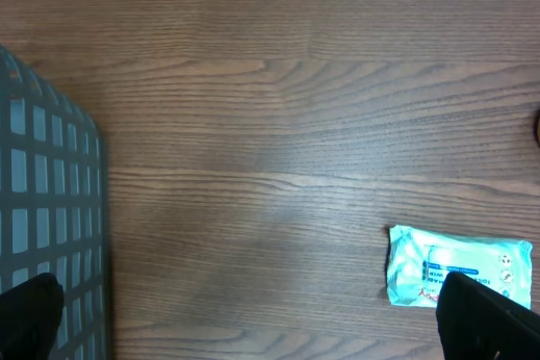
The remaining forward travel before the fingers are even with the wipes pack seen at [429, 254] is 17.6 centimeters.
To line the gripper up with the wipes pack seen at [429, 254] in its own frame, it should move 17.6 centimeters to the right and 13.2 centimeters down.
